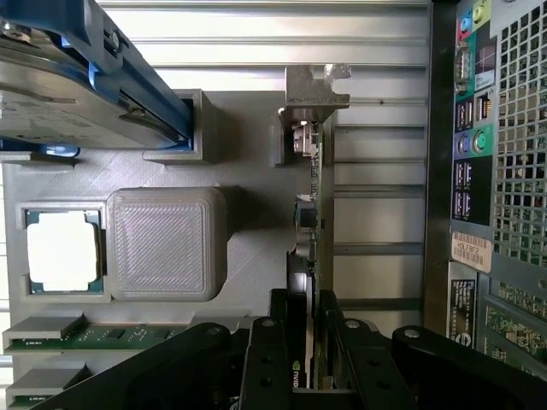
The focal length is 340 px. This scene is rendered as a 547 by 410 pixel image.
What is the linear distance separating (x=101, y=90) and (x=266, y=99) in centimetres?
13.8

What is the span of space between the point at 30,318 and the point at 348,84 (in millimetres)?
263

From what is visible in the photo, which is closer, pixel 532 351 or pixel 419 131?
pixel 532 351

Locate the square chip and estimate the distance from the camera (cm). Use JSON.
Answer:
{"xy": [62, 251], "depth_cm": 20.6}

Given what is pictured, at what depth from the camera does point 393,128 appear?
0.227 meters

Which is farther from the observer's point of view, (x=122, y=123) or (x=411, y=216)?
(x=411, y=216)

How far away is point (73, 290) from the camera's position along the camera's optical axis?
0.212 meters

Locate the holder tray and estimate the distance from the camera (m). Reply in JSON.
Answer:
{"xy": [167, 243], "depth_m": 0.079}

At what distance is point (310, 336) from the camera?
140 millimetres

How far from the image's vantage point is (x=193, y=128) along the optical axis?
0.591 ft

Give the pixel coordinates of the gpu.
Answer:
[315, 214]

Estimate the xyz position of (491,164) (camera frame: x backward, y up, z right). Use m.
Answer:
(-0.172, 0.023, 0.113)

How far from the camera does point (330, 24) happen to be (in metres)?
0.222

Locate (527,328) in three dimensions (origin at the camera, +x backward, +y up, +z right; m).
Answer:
(-0.163, -0.059, 0.125)

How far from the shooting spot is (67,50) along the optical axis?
79mm

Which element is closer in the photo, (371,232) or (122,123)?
(122,123)

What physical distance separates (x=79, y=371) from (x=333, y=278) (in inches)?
7.09

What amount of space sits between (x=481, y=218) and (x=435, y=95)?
0.261 ft

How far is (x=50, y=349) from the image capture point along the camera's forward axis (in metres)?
0.199

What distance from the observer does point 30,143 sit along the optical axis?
192 mm
